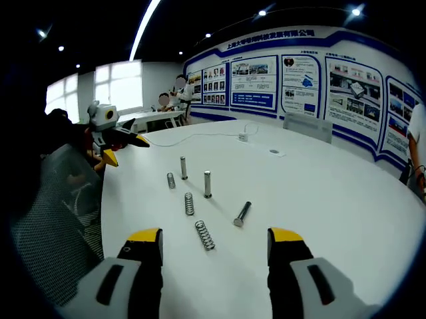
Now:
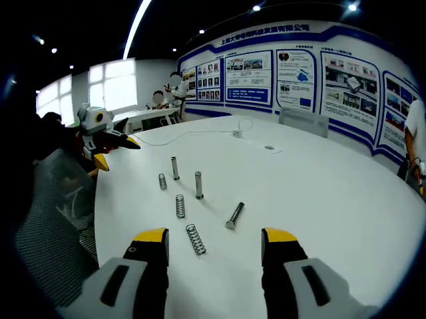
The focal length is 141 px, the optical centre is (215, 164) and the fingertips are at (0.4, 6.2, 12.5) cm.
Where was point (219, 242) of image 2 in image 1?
[227, 239]
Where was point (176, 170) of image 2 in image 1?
[184, 170]
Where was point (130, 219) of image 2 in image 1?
[137, 217]
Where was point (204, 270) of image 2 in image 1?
[213, 266]
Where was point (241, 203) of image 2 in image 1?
[248, 202]
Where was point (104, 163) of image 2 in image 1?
[113, 159]
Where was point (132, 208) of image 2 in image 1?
[140, 206]
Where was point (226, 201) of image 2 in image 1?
[234, 200]
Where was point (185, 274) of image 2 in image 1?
[193, 270]
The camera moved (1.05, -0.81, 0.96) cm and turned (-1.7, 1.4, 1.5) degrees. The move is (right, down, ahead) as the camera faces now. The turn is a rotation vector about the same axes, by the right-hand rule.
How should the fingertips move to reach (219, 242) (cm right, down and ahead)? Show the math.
Match in image 1: (227, 239)
Lens distortion: too large to triangulate
Depth ≈ 18.7 cm
Right of the camera ≈ 0.7 cm
Down from the camera ≈ 11.8 cm
Offset = (right, down, depth) − fingertips = (0.7, 11.8, 18.7) − (0.4, 6.2, 12.5) = (0.3, 5.6, 6.2) cm
Is that point where the fingertips would close? no
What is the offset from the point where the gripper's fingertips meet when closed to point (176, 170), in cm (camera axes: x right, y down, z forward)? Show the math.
Match in image 1: (184, 170)
Lens distortion: small
Corrected for the turn = (184, 170) rotated by (1.7, -1.4, -1.5) degrees = (181, 167)
Parallax in x = 181 − 176 = 5 px, too small to triangulate
Depth ≈ 32.5 cm
Right of the camera ≈ -9.4 cm
Down from the camera ≈ 1.5 cm
Offset = (right, down, depth) − fingertips = (-9.4, 1.5, 32.5) − (0.4, 6.2, 12.5) = (-9.8, -4.7, 20.0) cm
Is that point where the fingertips would close? no
